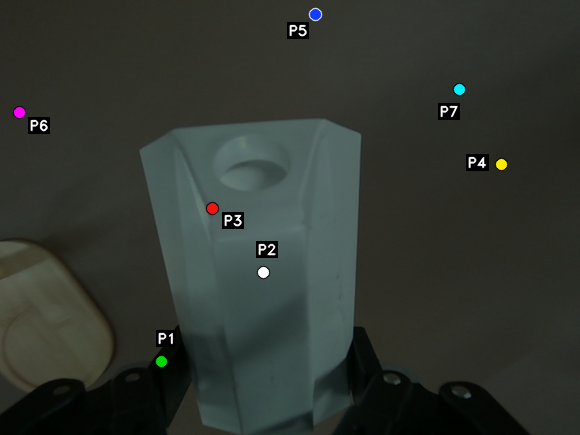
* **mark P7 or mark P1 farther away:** mark P7
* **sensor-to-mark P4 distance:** 20.2 inches
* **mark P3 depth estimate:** 3.9 inches
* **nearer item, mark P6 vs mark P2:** mark P2
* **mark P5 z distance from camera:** 17.3 inches
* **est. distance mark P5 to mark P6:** 14.7 inches
